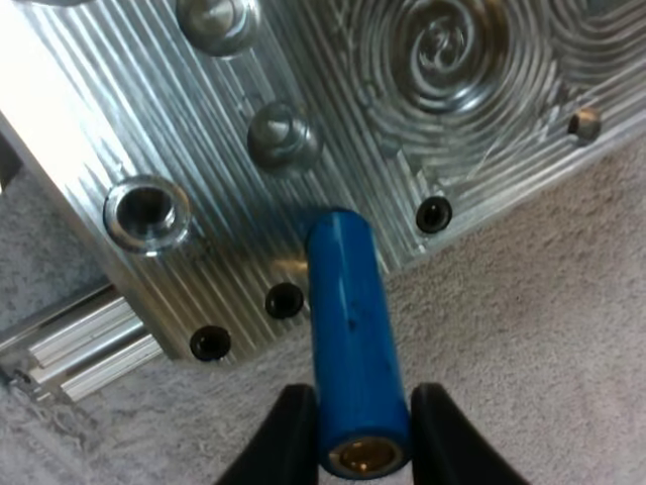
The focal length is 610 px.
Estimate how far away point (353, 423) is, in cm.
9.8
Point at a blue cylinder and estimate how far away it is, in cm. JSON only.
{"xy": [364, 424], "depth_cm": 9.8}
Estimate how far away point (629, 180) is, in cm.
24.9
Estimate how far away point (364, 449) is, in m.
0.100
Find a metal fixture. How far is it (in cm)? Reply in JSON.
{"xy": [88, 341], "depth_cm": 18.8}
